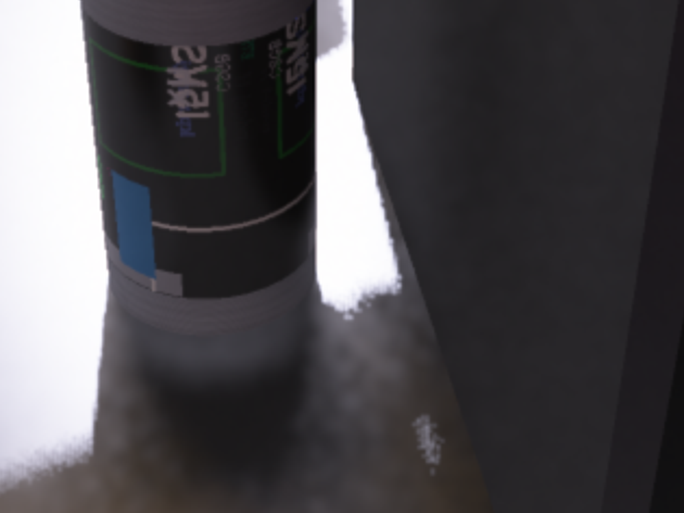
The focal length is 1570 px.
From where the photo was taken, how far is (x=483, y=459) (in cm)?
44.8

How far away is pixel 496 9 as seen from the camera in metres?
0.38

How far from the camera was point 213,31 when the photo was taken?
0.43m

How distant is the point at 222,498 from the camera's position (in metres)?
0.44

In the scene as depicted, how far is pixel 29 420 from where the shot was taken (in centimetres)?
46.8

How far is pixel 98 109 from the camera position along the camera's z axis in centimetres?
46.5
